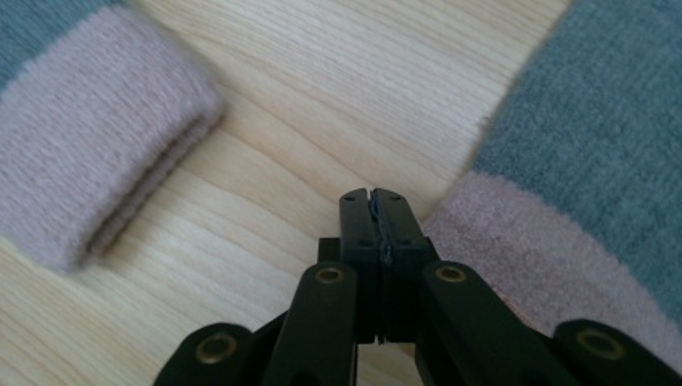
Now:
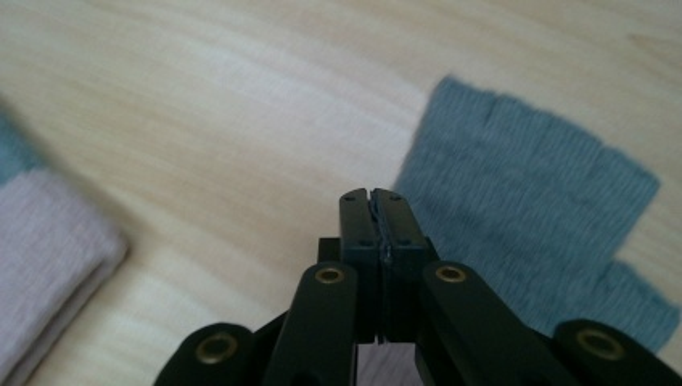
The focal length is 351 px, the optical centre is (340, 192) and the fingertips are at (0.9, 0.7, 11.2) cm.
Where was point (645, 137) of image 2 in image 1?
out of view
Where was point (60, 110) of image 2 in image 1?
out of view
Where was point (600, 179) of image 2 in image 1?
out of view
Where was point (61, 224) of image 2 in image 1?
[155, 66]
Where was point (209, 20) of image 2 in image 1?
out of view
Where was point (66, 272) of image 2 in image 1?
[164, 120]
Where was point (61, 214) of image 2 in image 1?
[154, 56]
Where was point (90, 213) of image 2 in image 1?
[186, 60]
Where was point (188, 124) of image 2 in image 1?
out of view
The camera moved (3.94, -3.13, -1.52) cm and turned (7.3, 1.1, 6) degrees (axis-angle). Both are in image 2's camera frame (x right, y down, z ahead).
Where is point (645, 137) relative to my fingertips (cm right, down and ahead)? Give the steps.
Same point in image 1: out of view, so can't triangulate
Depth by eye ≈ 14.0 cm
Right of the camera = (x − centre x) × depth ÷ focal length = (645 − 340) × 14.0 ÷ 351 = 12.2 cm
Down from the camera = (y − centre y) × depth ÷ focal length = (137 − 192) × 14.0 ÷ 351 = -2.2 cm
From the fingertips = (right, down, depth) − fingertips = (12.2, -2.2, 14.0) − (0.9, 0.7, 11.2) = (11.3, -2.9, 2.8) cm
Is that point where the fingertips would close? no
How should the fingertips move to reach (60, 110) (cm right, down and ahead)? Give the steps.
Same point in image 1: out of view, so can't triangulate
Depth by eye ≈ 15.8 cm
Right of the camera ≈ -12.8 cm
Down from the camera ≈ -3.8 cm
From the fingertips = (right, down, depth) − fingertips = (-12.8, -3.8, 15.8) − (0.9, 0.7, 11.2) = (-13.7, -4.5, 4.6) cm
Is that point where the fingertips would close? no
